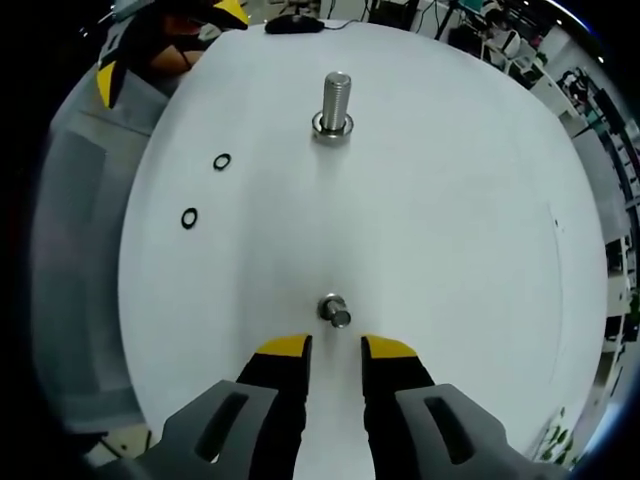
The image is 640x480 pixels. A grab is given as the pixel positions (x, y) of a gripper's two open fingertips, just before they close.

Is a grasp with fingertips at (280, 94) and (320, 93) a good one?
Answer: No

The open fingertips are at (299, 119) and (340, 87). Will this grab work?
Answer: Yes

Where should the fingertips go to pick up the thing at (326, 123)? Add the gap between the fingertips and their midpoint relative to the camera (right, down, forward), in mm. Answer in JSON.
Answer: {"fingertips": [[309, 105], [361, 111]], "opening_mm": 41, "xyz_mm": [6, -107, 141]}

